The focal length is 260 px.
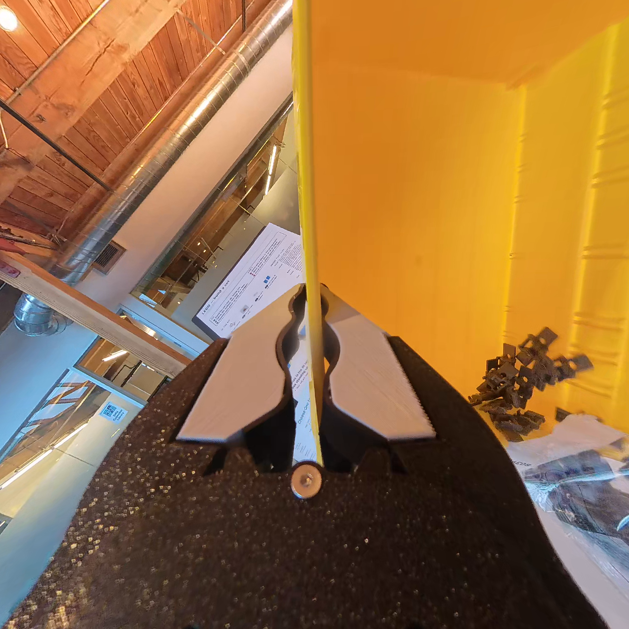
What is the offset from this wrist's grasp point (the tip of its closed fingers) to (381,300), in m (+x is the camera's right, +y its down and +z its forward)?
(0.054, 0.003, 0.058)

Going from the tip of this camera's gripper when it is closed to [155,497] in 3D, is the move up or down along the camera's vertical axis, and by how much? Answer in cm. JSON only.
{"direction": "down", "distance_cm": 5.0}

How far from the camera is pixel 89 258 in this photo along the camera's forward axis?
8.529 ft

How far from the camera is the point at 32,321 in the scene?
2536 mm

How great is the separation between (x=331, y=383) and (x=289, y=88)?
15.915ft

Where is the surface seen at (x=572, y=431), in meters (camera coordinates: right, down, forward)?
(0.187, 0.085, 0.191)

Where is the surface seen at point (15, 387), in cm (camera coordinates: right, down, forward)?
(-361.6, 87.7, 318.9)

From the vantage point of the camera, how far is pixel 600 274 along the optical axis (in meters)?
0.175

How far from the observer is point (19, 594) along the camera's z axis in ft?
11.008

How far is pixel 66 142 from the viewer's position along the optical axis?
8.642ft

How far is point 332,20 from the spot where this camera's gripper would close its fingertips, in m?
0.161

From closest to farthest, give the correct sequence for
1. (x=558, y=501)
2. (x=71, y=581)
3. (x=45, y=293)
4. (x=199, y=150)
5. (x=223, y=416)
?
(x=71, y=581) < (x=223, y=416) < (x=558, y=501) < (x=45, y=293) < (x=199, y=150)

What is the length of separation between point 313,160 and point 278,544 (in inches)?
4.30

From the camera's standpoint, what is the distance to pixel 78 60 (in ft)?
6.975

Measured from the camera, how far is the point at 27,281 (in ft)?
6.863

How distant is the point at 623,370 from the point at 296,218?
4.150 meters

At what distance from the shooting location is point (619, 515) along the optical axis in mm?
192

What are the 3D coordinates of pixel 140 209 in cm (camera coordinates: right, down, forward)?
(-223.4, -135.1, 338.5)

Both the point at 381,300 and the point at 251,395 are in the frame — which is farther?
the point at 381,300

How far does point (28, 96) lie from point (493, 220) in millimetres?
3398

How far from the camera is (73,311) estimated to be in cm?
217.9

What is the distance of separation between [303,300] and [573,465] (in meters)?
0.231

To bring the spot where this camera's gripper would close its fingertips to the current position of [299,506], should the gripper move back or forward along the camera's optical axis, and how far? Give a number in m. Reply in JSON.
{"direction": "back", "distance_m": 0.104}

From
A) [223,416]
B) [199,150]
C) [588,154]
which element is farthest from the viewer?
[199,150]

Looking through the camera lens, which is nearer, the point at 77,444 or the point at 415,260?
the point at 415,260

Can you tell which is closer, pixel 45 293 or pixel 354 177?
pixel 354 177

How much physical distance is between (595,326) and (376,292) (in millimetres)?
148
